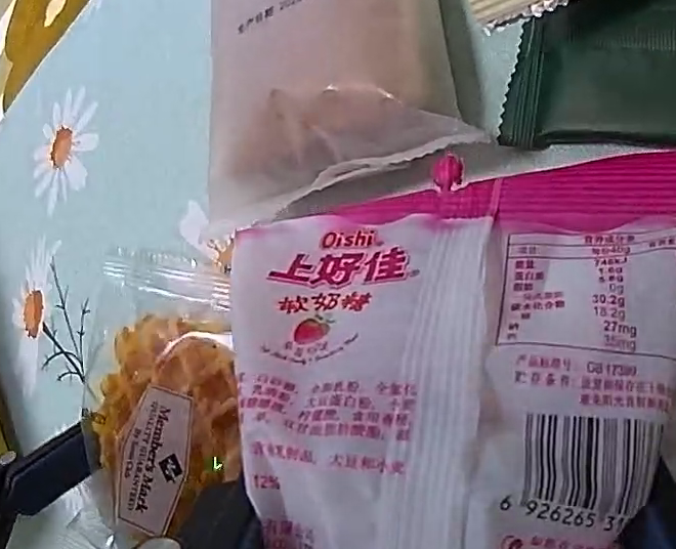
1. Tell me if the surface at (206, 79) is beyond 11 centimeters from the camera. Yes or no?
yes
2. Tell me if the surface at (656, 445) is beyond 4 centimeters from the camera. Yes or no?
yes
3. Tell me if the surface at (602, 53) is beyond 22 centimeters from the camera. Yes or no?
no
